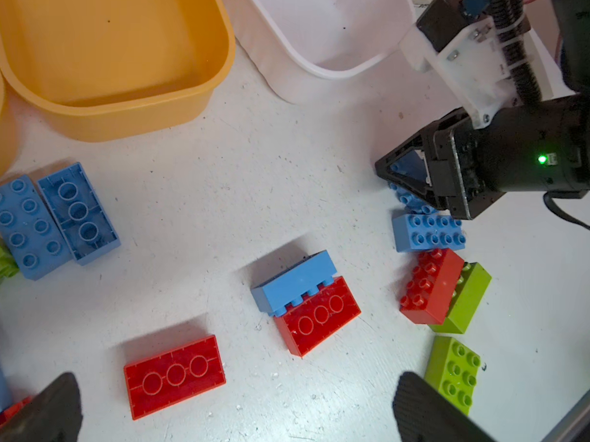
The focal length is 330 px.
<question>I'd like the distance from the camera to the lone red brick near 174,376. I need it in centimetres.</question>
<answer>Estimated at 22 centimetres.</answer>
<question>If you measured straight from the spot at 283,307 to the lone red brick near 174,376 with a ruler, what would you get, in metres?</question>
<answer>I get 0.09 metres.</answer>
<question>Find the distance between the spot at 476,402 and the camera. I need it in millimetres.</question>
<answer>The depth is 337 millimetres.</answer>
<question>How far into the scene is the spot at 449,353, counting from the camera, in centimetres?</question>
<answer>I'd estimate 31 centimetres.</answer>
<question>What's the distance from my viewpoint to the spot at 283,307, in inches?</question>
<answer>That's 10 inches.</answer>
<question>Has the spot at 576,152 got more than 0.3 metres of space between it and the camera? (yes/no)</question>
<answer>No.</answer>
